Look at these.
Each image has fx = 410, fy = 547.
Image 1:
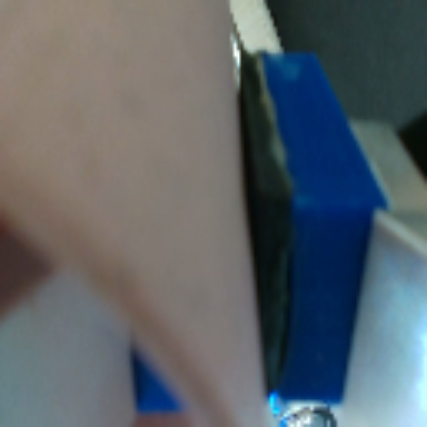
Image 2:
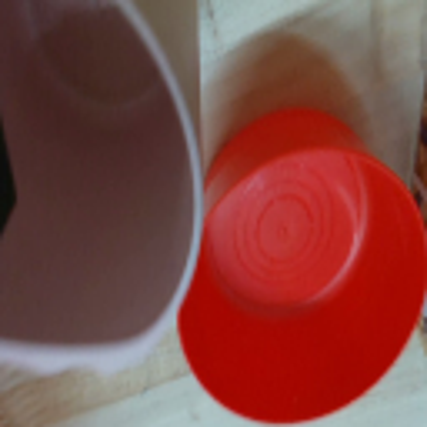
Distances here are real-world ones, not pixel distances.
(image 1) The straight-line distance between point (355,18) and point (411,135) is 11.5 centimetres.
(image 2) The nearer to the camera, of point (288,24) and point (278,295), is point (288,24).
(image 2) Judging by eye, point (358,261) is 22.6 centimetres from the camera.
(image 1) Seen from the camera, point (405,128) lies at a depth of 45.2 centimetres.
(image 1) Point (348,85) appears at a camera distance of 44.0 centimetres.
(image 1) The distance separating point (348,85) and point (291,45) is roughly 6.9 centimetres.
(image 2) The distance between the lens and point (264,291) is 23.7 centimetres.
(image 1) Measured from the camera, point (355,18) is 42.3 centimetres away.
